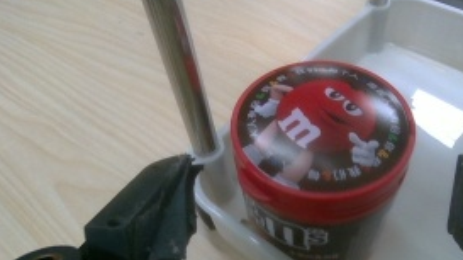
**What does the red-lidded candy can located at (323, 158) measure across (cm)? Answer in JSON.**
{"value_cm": 6}

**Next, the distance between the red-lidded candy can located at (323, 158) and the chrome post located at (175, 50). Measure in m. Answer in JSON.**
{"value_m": 0.06}

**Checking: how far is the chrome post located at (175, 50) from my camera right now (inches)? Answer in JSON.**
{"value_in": 5}

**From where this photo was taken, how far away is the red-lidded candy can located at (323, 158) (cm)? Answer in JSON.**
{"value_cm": 12}

